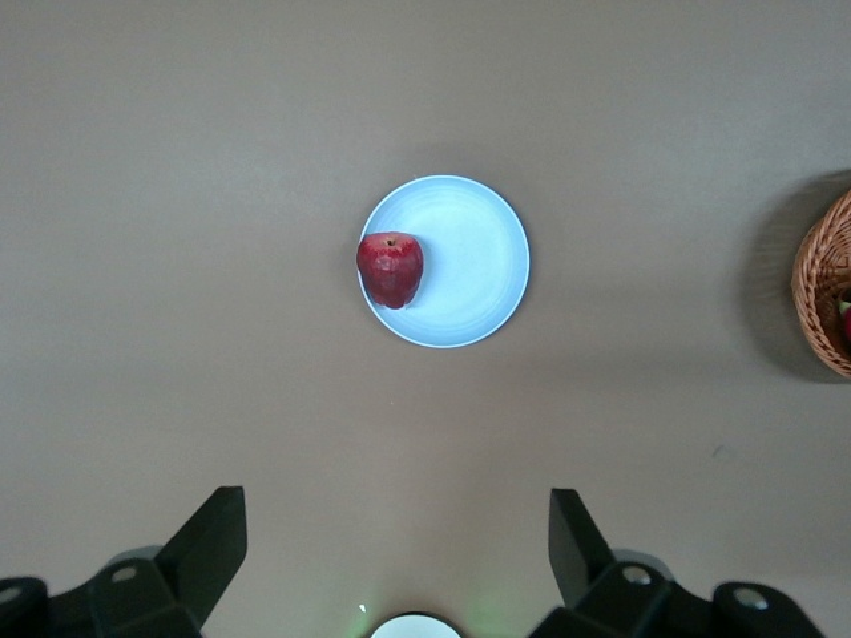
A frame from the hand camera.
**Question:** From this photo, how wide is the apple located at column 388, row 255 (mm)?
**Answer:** I'd put it at 69 mm.

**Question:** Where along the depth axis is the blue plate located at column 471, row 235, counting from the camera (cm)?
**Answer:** Estimated at 60.6 cm.

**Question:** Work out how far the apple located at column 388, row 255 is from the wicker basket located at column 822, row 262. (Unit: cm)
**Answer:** Somewhere around 48.6 cm.

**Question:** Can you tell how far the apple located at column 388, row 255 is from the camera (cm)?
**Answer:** I'd estimate 55.6 cm.

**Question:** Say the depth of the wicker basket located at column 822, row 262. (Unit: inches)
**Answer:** Approximately 22.6 in.

